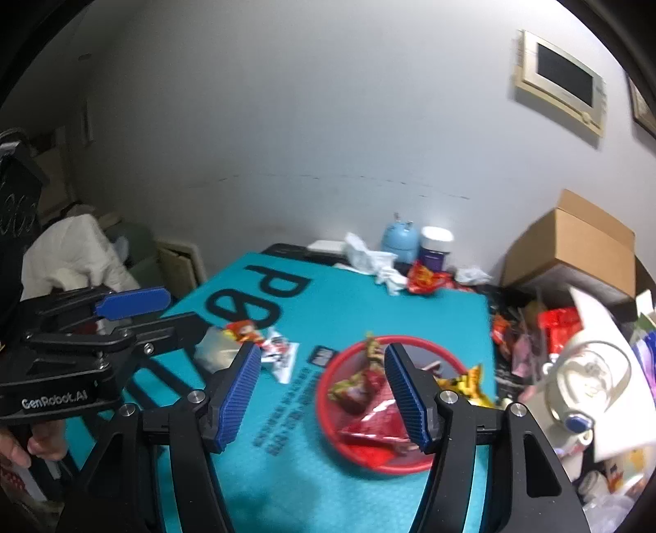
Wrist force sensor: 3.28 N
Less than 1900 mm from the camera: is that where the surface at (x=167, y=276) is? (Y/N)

Y

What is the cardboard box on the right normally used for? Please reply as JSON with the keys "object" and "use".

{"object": "cardboard box", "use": "storing or shipping things"}

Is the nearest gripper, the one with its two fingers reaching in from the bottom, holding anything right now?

No, nothing

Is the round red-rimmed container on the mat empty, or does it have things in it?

It has things in it

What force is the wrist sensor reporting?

The wrist sensor is reporting 3.28 N.

